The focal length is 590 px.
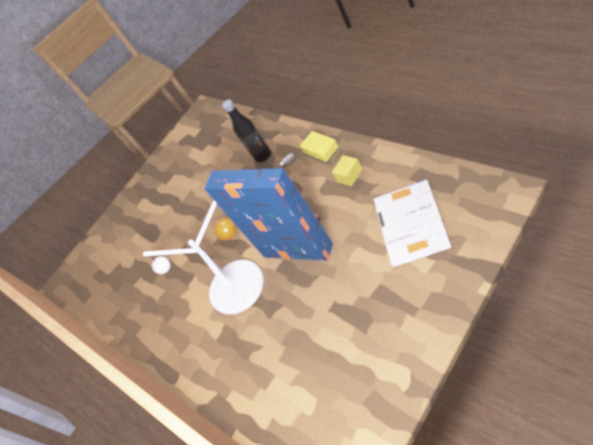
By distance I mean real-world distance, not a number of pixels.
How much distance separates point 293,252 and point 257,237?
10.0cm

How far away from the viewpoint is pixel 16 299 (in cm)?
128.9

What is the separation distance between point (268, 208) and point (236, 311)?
0.319m

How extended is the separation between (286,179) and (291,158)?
1.484ft

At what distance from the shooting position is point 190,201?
1.833 m

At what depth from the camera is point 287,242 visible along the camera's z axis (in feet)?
4.813

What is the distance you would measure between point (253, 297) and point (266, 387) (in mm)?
240

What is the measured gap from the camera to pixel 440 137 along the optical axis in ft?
8.836

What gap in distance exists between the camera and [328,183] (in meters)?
1.642

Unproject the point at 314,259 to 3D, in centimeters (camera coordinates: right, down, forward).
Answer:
(4.7, 9.6, 151.0)

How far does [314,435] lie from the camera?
1256 mm

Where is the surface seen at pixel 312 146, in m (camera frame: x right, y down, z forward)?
(0.047, -0.221, 1.693)

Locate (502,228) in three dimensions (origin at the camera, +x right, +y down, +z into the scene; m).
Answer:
(0.476, 0.014, 1.346)

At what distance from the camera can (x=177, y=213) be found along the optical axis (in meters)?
1.827

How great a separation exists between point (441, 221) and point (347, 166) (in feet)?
1.023

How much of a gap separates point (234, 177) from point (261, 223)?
14.7 cm

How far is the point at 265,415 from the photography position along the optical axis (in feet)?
4.360

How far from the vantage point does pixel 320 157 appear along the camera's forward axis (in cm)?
168.0
